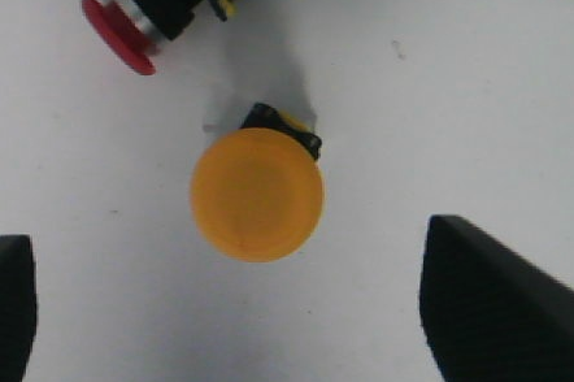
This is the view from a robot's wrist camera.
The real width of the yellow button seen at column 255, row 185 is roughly 4 centimeters.
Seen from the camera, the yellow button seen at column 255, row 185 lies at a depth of 18 centimeters.
